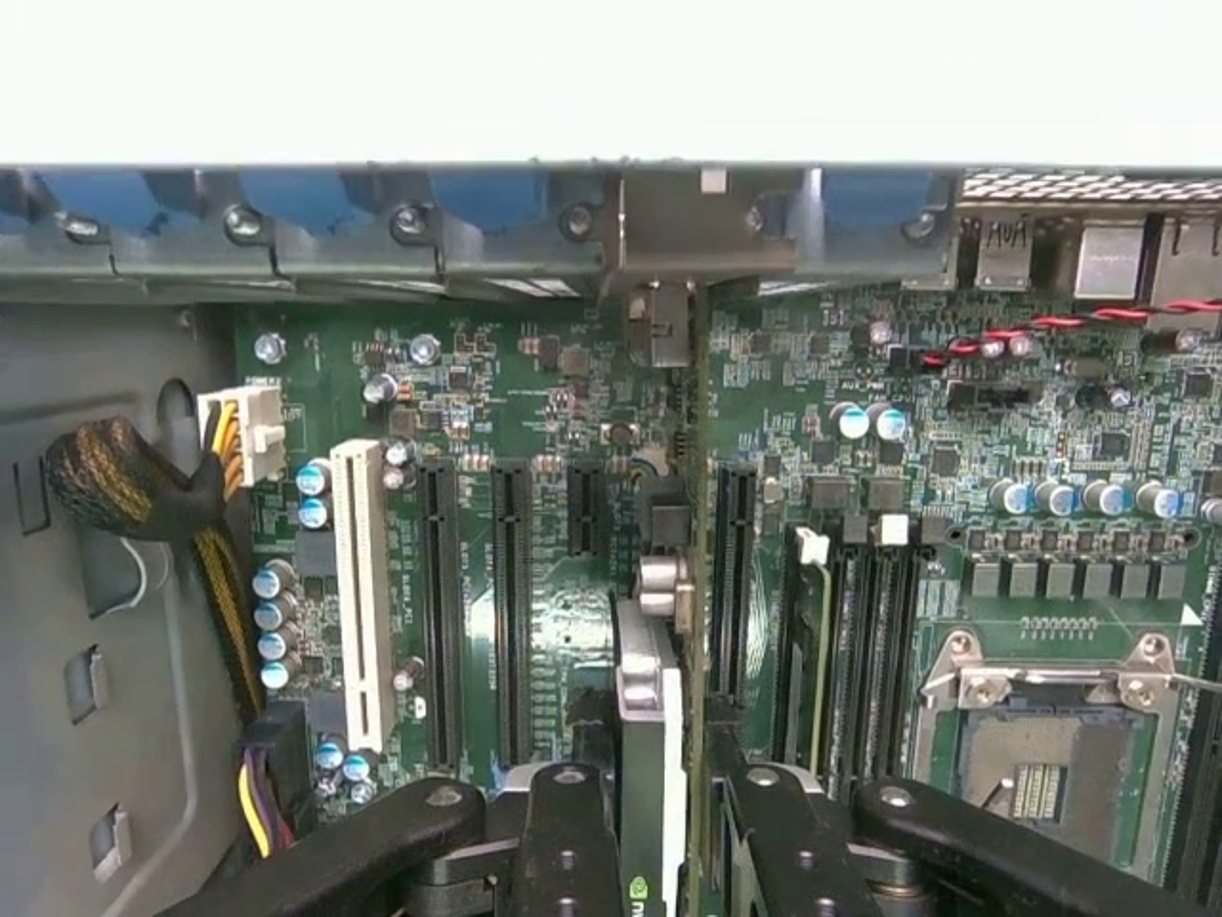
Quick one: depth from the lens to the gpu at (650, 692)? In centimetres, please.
12.9 cm.
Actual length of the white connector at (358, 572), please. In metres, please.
0.088 m.
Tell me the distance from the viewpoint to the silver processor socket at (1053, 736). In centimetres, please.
22.0 cm.
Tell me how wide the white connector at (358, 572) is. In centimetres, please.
1.3 cm.
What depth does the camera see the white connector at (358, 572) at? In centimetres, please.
20.3 cm.
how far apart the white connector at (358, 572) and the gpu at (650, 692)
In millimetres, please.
106 mm.
